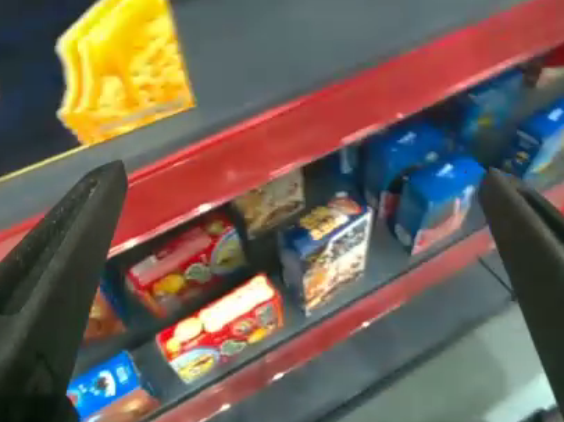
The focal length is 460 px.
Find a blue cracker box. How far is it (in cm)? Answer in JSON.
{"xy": [441, 186], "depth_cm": 58.5}
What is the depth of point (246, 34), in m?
0.319
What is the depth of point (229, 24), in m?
0.326
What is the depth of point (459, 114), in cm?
66.8
